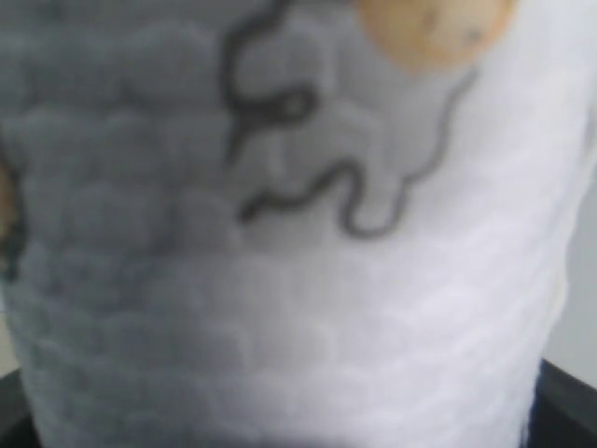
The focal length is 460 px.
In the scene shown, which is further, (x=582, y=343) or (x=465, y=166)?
(x=582, y=343)

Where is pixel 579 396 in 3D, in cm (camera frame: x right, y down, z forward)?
(4.5, 3.0, 7.4)

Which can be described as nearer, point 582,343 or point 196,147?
point 196,147

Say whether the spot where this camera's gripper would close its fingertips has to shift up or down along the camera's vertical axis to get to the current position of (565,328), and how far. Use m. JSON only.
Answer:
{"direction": "down", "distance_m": 0.119}

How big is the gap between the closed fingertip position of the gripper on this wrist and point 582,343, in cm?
56.1

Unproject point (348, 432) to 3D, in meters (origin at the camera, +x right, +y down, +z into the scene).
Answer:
(0.007, 0.030, 0.061)

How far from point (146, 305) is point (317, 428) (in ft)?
0.086

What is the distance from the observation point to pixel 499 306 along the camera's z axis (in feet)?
0.200

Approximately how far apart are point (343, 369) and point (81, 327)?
3.2 cm

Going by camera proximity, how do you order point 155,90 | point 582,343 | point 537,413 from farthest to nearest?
point 582,343 > point 537,413 > point 155,90

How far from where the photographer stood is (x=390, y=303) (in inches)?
2.16

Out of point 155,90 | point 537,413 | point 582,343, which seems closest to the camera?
point 155,90

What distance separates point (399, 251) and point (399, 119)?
15 mm

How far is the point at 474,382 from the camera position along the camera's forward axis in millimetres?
63

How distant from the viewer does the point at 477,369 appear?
0.063m

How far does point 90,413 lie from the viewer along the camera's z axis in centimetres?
6.0

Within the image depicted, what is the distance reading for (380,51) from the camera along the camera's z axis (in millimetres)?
46

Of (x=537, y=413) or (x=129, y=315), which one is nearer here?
(x=129, y=315)

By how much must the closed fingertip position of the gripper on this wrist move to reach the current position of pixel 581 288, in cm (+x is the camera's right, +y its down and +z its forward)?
(33.5, 6.7, 42.5)

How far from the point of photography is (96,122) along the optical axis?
0.048 metres

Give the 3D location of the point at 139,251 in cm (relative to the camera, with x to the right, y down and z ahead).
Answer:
(-1.7, 0.5, 5.1)

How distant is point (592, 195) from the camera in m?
0.527

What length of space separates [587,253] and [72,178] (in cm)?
60.9

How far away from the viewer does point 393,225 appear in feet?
0.171

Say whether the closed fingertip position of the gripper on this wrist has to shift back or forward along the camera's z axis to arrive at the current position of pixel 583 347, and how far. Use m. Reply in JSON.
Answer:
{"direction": "forward", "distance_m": 0.427}

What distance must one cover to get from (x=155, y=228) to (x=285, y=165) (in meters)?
0.016
